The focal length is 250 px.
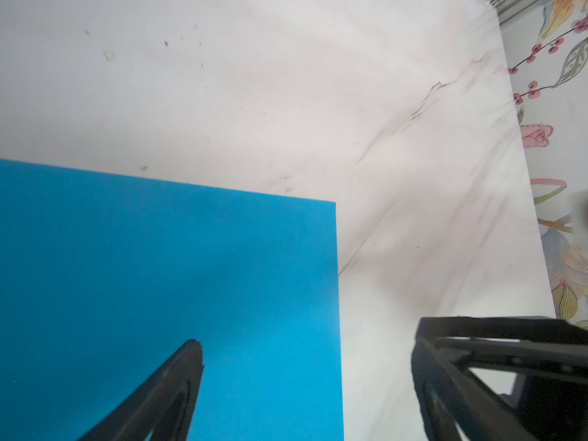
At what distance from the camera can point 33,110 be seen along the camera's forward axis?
0.343 ft

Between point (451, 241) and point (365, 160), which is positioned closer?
point (365, 160)

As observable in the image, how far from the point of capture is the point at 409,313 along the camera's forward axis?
8.27 inches

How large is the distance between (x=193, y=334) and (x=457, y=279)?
0.263 m

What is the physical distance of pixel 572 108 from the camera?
1.394 ft

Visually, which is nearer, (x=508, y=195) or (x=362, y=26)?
(x=362, y=26)

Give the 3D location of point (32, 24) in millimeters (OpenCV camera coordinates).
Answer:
(-109, -77, 107)

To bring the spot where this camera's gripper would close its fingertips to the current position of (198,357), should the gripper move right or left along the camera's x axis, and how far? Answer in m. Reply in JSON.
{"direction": "left", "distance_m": 0.041}

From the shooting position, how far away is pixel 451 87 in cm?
30.8

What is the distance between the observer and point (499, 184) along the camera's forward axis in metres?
0.353

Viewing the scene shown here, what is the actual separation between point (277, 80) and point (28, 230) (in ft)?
0.481

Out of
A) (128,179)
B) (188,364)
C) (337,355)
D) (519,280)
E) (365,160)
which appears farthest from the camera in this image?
(519,280)

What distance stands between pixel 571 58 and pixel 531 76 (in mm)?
57

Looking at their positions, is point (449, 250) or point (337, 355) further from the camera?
point (449, 250)

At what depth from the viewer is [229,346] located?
132 millimetres

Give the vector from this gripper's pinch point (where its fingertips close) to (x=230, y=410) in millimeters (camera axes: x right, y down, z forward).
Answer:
(-36, 41, 34)

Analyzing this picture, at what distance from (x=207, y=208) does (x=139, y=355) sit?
0.224 ft

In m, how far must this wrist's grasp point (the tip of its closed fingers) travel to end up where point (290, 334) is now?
0.058

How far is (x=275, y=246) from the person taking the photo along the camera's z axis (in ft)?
0.500

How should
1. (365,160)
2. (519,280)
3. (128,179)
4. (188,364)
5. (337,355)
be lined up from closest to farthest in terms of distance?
(188,364) < (128,179) < (337,355) < (365,160) < (519,280)

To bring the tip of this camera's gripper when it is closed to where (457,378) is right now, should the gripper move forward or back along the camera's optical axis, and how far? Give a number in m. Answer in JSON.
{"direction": "back", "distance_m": 0.024}

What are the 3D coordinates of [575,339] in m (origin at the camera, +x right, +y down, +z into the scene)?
(0.148, 0.058, 0.123)

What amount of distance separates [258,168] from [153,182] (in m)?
0.057

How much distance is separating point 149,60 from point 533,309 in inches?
21.22

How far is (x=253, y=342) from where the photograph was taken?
0.455ft

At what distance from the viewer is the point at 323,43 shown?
0.640 ft

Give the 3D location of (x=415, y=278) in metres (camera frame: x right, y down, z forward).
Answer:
(0.112, 0.049, 0.220)
